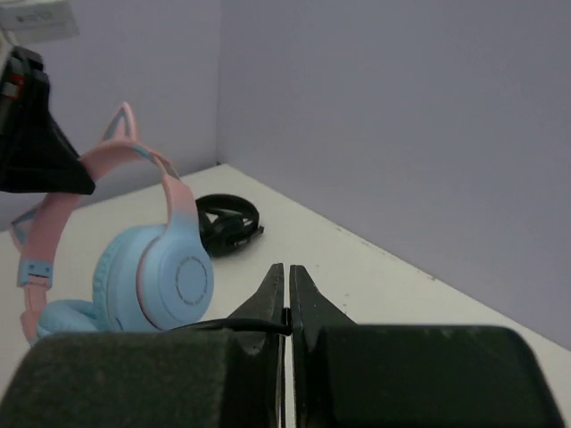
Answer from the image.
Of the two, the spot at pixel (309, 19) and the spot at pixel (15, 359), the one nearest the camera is the spot at pixel (15, 359).
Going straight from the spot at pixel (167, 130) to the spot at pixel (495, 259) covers 79.4 cm.
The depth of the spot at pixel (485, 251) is 63.8 cm.
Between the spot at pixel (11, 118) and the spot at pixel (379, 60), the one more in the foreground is the spot at pixel (11, 118).
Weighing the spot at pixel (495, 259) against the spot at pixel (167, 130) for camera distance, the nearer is the spot at pixel (495, 259).
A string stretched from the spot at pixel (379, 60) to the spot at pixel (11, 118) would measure 58.5 cm.
